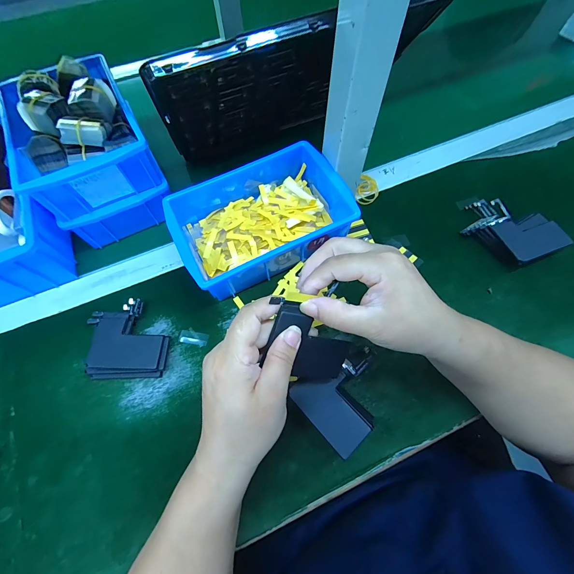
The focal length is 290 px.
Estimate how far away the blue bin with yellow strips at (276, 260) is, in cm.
36.3
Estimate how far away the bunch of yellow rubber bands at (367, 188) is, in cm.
41.3
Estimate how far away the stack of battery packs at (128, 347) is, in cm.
32.6
